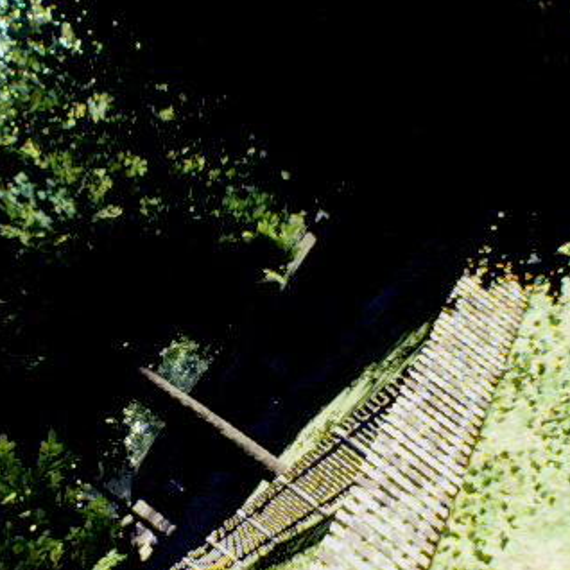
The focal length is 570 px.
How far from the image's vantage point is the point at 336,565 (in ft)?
20.1

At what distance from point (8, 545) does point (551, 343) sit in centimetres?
1401

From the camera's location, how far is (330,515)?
38.8 feet

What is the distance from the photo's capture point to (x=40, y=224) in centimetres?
2069

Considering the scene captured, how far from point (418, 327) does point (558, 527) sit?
1332cm

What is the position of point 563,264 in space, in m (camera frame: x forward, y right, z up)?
(3.89, 1.70, 0.08)

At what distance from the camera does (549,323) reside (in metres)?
9.33

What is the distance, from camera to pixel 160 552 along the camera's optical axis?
37521 mm

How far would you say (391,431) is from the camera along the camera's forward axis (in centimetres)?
773

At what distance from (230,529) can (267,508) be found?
2127mm

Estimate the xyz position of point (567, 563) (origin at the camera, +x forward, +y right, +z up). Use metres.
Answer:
(4.91, 2.39, -2.40)

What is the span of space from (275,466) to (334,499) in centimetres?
791

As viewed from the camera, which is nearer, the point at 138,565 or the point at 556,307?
the point at 556,307

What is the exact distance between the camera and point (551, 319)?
931cm

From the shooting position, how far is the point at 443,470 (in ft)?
25.2

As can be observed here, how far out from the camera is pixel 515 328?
10621 millimetres

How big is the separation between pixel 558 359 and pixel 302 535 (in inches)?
285

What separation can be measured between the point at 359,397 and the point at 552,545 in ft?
44.6

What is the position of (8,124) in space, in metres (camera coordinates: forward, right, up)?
(23.07, -11.15, 6.28)
